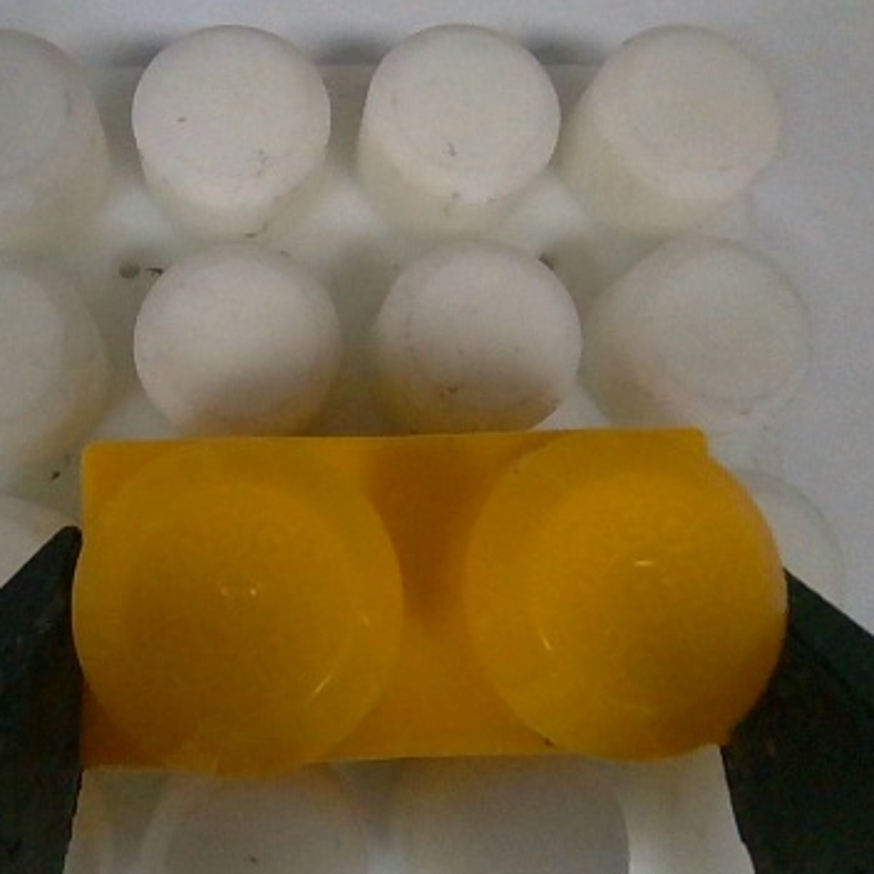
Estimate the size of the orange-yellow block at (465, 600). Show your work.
True span ≈ 5.5 cm
Opposite edges: (75, 610), (782, 593)
Span in pixels = √((782 − 75)² + (610 − 593)²) = 707 px
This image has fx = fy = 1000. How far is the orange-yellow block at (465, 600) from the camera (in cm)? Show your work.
Depth = focal length × true span / span in pixels = 1000 × 5.5 / 707 = 7.8 cm
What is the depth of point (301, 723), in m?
0.074
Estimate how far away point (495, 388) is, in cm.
12.3
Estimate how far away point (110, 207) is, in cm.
14.0
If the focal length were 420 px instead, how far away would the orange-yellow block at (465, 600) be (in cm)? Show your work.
Depth = focal length × true span / span in pixels = 420 × 5.5 / 707 = 3.3 cm
